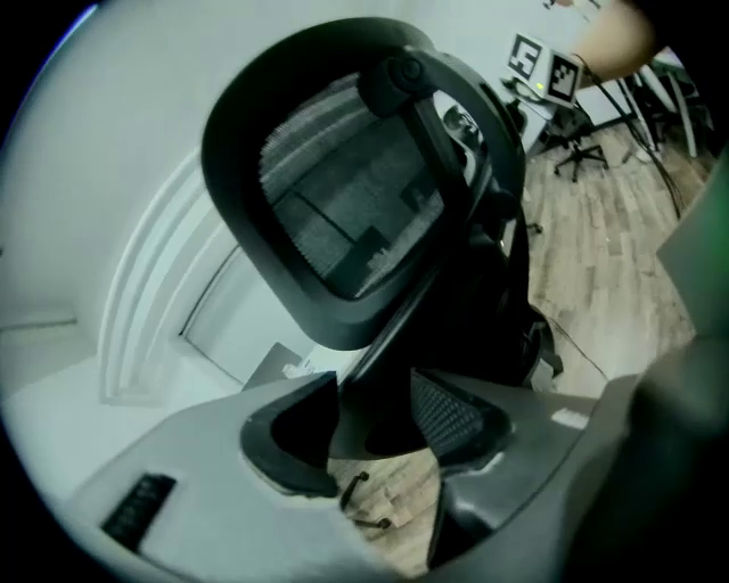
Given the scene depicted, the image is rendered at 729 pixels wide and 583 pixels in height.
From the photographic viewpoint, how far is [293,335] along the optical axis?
1.754m

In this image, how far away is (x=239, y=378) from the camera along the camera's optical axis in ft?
5.148

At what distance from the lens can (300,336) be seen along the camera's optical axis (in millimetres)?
1779

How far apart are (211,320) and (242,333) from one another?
0.376 m

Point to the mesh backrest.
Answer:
[343, 206]

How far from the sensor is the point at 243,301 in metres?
1.564

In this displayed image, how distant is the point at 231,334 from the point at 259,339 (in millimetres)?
312

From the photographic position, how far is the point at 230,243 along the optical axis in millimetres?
1358

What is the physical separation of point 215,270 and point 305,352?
1289 mm

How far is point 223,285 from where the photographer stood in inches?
58.45

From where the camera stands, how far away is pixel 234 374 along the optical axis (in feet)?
5.073

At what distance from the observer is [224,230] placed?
4.161 ft

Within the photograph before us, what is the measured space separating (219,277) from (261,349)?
88.0cm

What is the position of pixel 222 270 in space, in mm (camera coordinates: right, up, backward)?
(-1484, 197, -1445)

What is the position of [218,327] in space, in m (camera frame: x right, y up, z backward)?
(-1.609, -0.404, -1.481)
